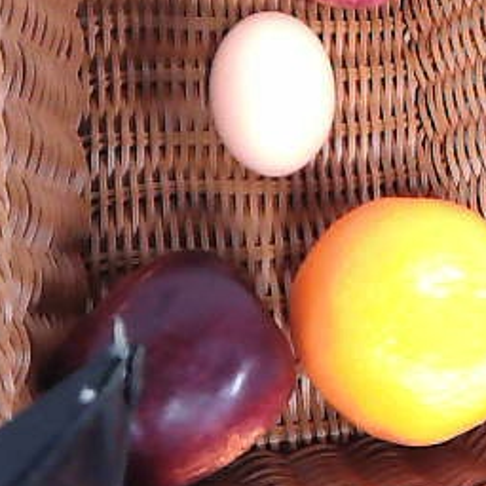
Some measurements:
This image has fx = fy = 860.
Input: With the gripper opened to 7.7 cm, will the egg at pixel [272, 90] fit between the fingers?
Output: yes
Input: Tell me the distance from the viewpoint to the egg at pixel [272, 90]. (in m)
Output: Around 0.288 m.
